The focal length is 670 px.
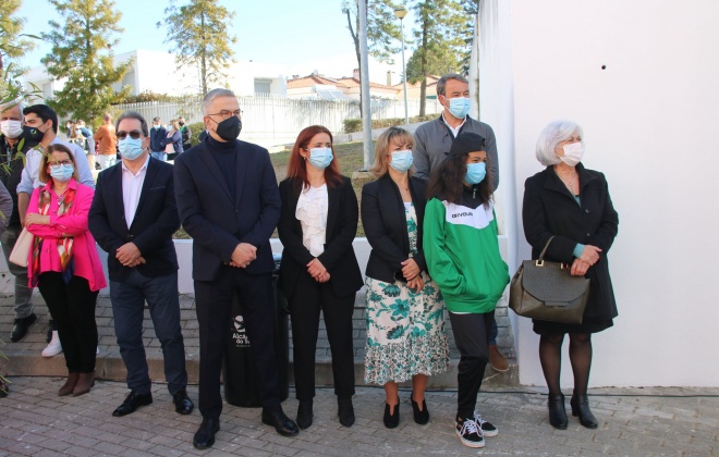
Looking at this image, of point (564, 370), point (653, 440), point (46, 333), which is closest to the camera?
point (653, 440)

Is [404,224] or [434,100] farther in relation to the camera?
[434,100]

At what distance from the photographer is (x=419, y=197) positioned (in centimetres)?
482

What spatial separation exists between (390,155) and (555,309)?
1.54 m

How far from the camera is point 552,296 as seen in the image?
4465 millimetres

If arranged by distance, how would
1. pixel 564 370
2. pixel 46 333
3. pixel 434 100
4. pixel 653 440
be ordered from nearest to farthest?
pixel 653 440, pixel 564 370, pixel 46 333, pixel 434 100

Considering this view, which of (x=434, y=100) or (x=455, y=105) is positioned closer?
(x=455, y=105)

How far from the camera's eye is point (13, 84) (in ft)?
11.5

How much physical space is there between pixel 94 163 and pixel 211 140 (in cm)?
1743

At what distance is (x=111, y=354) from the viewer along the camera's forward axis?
20.1ft

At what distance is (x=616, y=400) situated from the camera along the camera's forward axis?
5.20 metres

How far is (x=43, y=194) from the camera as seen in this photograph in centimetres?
566

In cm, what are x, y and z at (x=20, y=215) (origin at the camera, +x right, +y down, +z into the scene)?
(-315, -12, 625)

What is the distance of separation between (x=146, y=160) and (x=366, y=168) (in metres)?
9.11

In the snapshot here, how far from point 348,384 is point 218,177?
1.77 meters

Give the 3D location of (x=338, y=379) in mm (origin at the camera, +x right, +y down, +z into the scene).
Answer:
(-156, 1109, 4945)

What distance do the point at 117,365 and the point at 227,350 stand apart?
145 centimetres

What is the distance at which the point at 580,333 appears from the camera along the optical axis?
187 inches

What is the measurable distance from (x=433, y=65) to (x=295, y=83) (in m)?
40.6

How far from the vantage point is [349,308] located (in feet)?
16.2

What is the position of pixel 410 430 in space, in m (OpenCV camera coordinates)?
(0.36, 1.44, 4.78)

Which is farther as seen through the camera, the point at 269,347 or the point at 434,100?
the point at 434,100

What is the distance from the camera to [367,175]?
12.9 m
